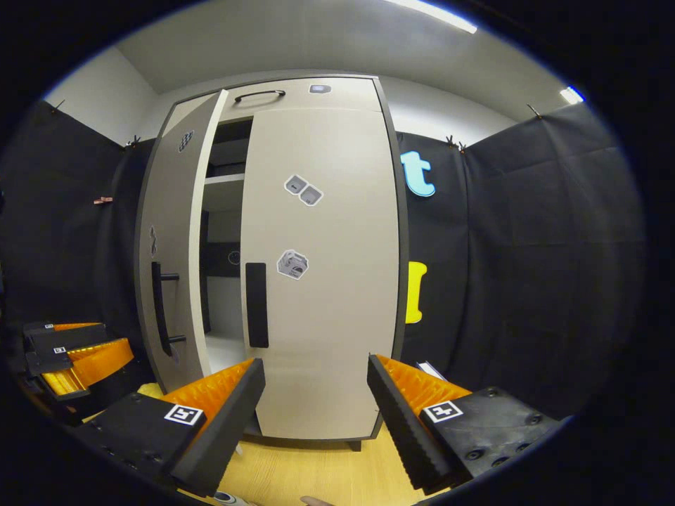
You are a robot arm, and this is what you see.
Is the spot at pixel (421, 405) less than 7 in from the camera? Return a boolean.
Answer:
True
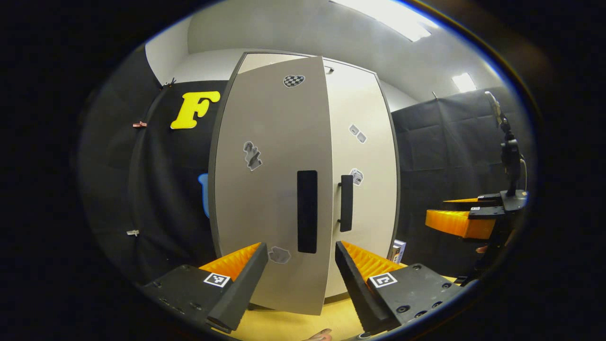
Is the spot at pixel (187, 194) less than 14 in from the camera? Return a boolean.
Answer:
False
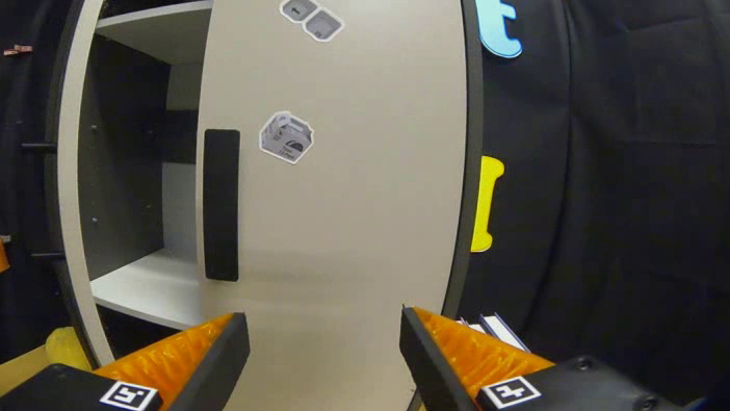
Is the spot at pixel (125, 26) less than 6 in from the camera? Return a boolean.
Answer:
False
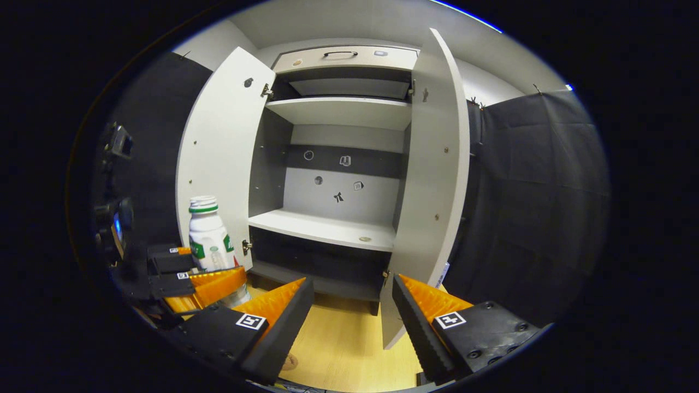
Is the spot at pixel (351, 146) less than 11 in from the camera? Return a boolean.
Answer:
False
